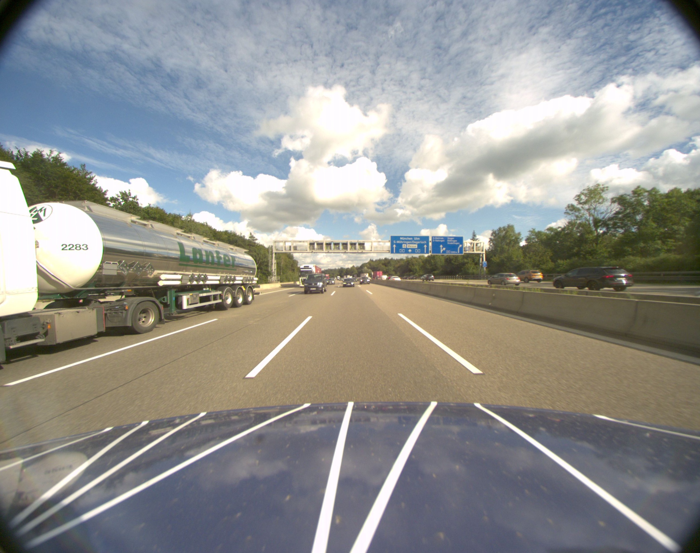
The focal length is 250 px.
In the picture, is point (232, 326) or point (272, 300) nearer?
point (232, 326)

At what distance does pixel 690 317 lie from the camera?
453 cm

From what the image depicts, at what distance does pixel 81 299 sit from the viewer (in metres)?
6.66

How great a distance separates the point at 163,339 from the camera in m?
7.21

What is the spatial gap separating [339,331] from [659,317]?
280 inches

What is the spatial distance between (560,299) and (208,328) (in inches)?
450

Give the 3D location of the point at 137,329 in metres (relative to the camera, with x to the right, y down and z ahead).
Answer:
(-6.28, 1.48, 7.21)

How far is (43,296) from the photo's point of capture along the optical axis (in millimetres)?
5032

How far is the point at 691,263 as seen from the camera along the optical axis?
2331 centimetres

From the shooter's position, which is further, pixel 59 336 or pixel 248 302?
pixel 248 302

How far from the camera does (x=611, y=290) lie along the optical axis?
593 inches

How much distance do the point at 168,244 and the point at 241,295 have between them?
5780 mm

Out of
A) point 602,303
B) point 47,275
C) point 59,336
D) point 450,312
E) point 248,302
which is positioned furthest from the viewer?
point 248,302

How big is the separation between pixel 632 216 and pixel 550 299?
129ft

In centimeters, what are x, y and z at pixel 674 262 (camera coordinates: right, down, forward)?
(3231, -168, 2457)

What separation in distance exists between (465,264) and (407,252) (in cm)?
2979

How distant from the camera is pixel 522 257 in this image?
50514 mm

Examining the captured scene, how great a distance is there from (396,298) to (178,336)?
12859mm

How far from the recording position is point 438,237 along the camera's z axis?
5554 centimetres

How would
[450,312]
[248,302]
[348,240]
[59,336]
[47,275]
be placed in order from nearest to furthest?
1. [47,275]
2. [59,336]
3. [450,312]
4. [248,302]
5. [348,240]

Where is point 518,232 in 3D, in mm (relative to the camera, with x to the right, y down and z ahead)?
(51642, -14560, 75898)

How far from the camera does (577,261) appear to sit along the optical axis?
118 feet

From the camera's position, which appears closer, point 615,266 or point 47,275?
point 47,275
